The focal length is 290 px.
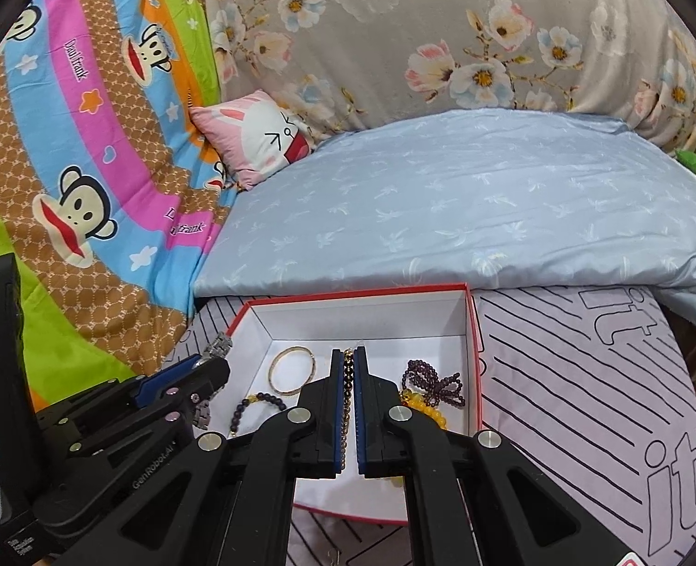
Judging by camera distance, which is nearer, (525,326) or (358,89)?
(525,326)

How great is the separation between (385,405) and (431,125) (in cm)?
92.4

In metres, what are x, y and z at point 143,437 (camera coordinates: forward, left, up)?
(0.073, 0.074, -0.055)

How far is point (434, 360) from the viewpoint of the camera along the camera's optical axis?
25.0cm

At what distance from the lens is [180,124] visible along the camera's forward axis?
0.640 m

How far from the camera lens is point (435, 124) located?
2.578ft

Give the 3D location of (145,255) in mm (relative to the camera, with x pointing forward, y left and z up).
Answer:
(455, 393, 55)

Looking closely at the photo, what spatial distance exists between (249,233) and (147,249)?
0.219 meters

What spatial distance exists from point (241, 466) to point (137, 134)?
77.9cm

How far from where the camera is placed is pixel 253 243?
19.06 inches

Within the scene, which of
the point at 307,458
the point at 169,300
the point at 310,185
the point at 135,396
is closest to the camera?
the point at 307,458

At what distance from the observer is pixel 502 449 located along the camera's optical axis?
2.28 inches

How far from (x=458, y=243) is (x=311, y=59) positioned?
89.3cm

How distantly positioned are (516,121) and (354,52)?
564mm

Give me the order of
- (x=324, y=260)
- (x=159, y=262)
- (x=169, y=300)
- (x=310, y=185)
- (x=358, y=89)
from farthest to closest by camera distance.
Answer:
(x=358, y=89), (x=310, y=185), (x=159, y=262), (x=169, y=300), (x=324, y=260)

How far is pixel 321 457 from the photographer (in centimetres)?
6.5

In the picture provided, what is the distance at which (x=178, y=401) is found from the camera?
4.17 inches

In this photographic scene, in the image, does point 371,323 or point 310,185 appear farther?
point 310,185

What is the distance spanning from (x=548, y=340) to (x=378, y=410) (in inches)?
8.79

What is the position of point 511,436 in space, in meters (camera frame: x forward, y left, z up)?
(0.168, -0.124, -0.115)

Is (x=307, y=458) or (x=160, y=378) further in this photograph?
(x=160, y=378)

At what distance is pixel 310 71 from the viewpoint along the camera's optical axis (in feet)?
2.642

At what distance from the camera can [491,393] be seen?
203 mm
